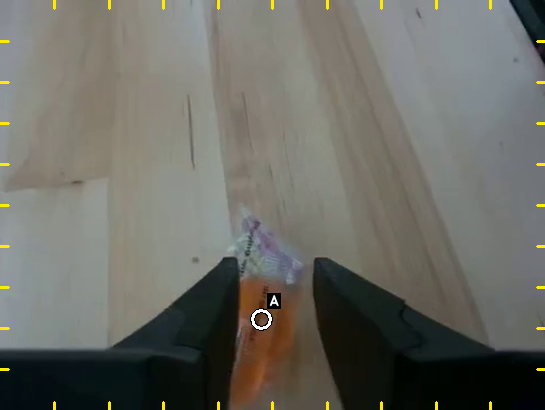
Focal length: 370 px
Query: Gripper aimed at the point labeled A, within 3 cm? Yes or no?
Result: Yes
